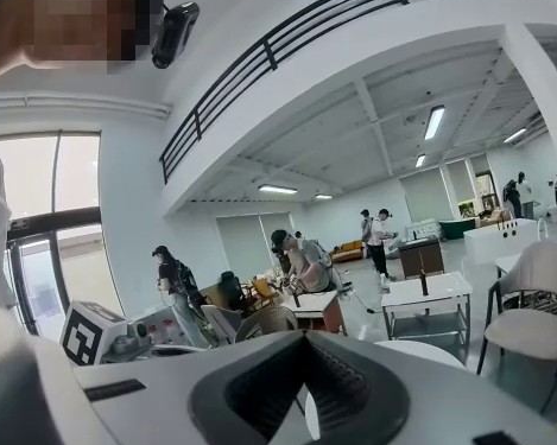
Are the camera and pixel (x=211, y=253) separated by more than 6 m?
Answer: No
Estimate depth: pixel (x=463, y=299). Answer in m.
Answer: 0.8 m
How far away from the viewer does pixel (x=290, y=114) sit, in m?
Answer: 1.7 m
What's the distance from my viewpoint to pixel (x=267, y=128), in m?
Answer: 1.8 m
